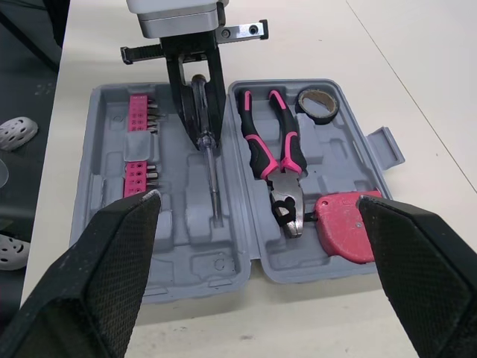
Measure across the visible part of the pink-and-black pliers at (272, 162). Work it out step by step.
Actual size ≈ 4.6 cm
Edges: (252, 168), (303, 155)
Size in the image = √((303 − 252)² + (168 − 155)²) = 53 px
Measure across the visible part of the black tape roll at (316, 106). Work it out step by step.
Actual size ≈ 4.1 cm
Edges: (298, 97), (335, 115)
Size in the image = √((335 − 298)² + (115 − 97)²) = 41 px
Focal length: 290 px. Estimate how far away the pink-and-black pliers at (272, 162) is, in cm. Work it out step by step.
Distance from the camera = focal length × actual size / size in the image = 290 × 4.6 / 53 = 25.2 cm
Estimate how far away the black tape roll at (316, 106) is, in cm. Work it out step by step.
Distance from the camera = focal length × actual size / size in the image = 290 × 4.1 / 41 = 29.0 cm
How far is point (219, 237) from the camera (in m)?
0.21
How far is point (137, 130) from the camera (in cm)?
25.2
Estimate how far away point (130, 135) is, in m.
0.24
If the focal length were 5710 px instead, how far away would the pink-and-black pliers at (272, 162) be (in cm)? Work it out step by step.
Distance from the camera = focal length × actual size / size in the image = 5710 × 4.6 / 53 = 495.6 cm
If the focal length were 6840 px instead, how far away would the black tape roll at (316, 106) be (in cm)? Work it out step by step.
Distance from the camera = focal length × actual size / size in the image = 6840 × 4.1 / 41 = 684.0 cm
